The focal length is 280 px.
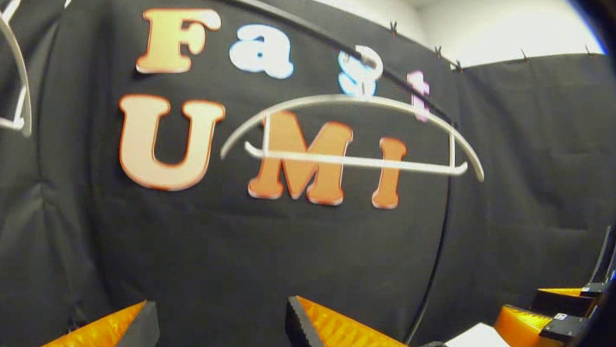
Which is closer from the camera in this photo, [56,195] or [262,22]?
[56,195]

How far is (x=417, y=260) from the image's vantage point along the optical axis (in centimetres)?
105.8

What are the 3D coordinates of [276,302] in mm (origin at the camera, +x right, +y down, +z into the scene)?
(-83, 522, 887)

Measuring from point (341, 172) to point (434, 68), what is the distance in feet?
2.324

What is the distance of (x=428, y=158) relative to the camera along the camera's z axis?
3.577ft

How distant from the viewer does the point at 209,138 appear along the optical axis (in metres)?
0.812

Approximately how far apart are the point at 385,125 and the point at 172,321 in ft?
3.683

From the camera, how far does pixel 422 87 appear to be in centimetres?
105.6

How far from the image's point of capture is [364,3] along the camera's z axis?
1.032 meters

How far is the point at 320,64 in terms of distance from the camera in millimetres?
950

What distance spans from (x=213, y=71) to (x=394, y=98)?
0.689 meters

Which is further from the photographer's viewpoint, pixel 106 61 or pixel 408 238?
pixel 408 238

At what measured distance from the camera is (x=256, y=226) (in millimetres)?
871

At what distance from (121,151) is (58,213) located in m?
0.325

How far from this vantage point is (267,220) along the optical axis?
2.895ft

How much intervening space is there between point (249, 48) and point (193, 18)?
251mm

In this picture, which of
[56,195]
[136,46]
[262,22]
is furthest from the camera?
[262,22]

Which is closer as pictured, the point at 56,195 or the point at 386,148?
the point at 56,195

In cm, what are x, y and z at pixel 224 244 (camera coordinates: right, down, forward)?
(-26.0, 26.5, 83.3)

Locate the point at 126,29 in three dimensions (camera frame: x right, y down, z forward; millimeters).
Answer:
(-585, -600, 688)

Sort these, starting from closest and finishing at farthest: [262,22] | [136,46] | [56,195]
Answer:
1. [56,195]
2. [136,46]
3. [262,22]

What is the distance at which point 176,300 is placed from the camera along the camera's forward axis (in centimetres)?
76.4

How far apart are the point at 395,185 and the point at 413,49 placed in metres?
0.670
